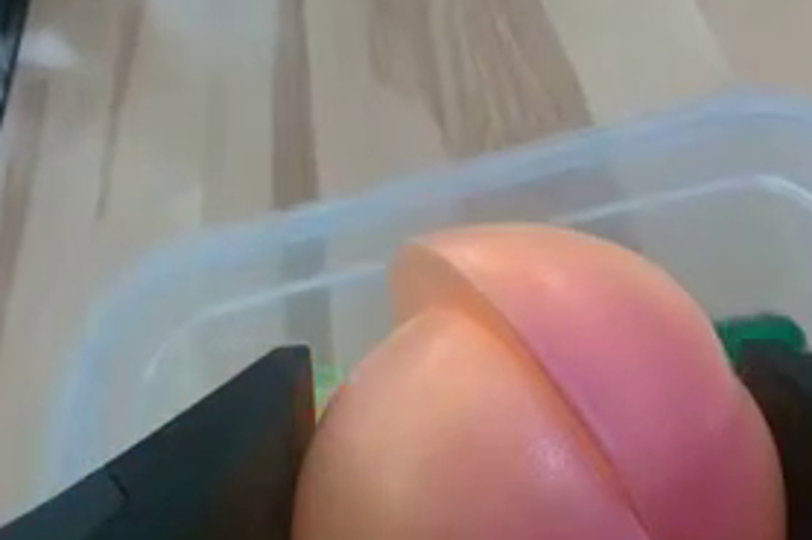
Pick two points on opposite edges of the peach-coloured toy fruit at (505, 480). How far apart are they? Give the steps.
Physical size ≈ 4.4 cm
Endpoints: (299, 480), (781, 480)
Size in pixels = 781 − 299 = 482 px
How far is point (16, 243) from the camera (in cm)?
35.3
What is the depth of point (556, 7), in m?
0.33
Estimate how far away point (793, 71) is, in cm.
27.6
